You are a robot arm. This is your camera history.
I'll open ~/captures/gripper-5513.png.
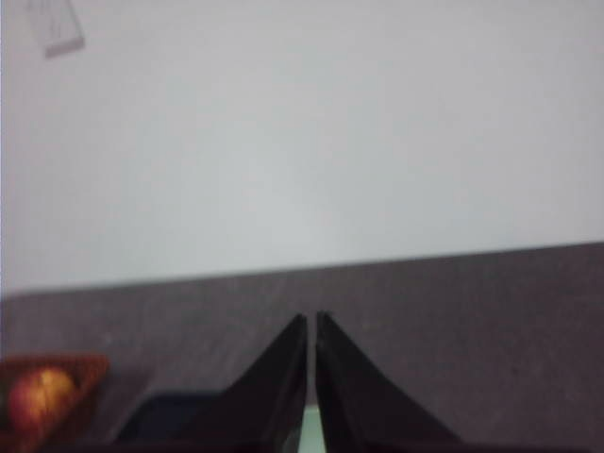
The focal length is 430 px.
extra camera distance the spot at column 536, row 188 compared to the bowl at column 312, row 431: 21.2 centimetres
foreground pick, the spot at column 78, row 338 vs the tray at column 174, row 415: the tray at column 174, row 415
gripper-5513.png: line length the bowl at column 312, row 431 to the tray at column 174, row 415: 17.2 centimetres
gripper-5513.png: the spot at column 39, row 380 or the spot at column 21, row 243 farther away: the spot at column 21, row 243
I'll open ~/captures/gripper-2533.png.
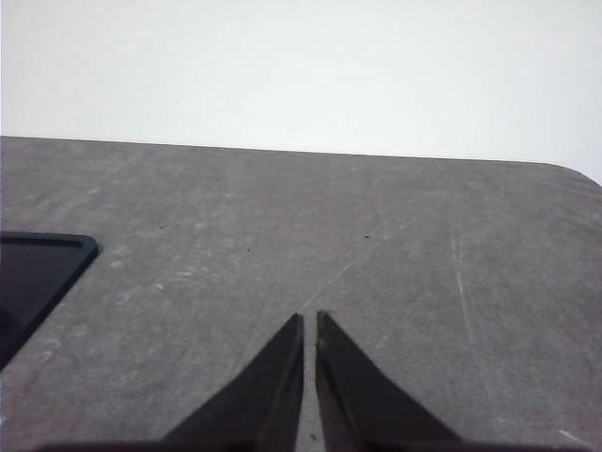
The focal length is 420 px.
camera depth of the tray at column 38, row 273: 37.3 centimetres
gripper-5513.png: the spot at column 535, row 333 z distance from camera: 51.0 centimetres
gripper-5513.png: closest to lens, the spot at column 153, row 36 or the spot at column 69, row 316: the spot at column 153, row 36
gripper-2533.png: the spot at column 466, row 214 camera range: 53.5 centimetres
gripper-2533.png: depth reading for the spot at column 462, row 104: 67.4 centimetres
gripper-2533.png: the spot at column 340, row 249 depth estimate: 44.5 centimetres
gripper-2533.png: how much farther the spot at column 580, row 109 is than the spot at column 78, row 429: 42.4 centimetres
